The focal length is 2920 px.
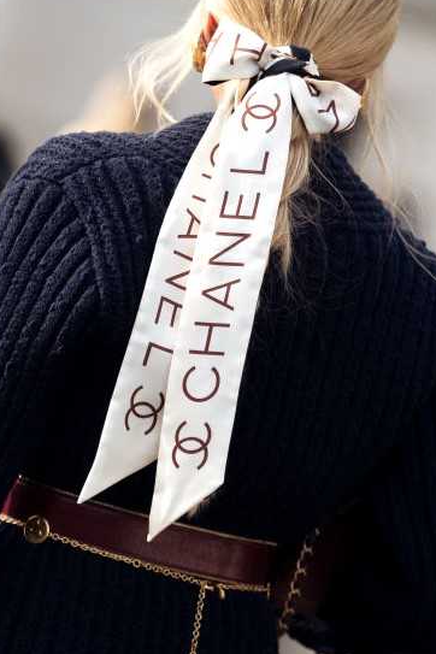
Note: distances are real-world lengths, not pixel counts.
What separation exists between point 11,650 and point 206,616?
0.30 metres

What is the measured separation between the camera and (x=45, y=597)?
3.27m

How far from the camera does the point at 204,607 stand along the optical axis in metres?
3.45

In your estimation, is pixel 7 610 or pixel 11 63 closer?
pixel 7 610

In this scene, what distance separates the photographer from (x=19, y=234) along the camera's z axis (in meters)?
3.24

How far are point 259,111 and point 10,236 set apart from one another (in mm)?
338

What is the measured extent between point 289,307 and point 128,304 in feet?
0.83

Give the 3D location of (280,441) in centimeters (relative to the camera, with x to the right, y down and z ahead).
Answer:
(7, 13, 339)

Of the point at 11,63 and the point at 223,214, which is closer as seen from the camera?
the point at 223,214

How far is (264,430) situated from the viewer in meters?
3.37

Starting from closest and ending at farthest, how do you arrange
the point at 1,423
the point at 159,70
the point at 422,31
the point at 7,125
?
the point at 1,423, the point at 159,70, the point at 7,125, the point at 422,31

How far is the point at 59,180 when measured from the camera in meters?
3.24

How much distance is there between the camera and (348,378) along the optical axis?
136 inches

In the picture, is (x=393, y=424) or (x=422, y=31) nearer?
(x=393, y=424)

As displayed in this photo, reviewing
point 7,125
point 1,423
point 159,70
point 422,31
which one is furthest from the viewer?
point 422,31

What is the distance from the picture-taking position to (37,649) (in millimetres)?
3236

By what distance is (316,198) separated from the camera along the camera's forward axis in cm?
345

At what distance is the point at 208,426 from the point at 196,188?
0.91 feet

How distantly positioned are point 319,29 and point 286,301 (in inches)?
12.7

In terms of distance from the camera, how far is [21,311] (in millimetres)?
3190

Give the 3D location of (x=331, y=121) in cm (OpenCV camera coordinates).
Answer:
(13, -24, 340)

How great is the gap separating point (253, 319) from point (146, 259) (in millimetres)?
147

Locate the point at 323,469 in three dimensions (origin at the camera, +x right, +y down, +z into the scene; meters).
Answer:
(0.12, 0.17, 3.45)
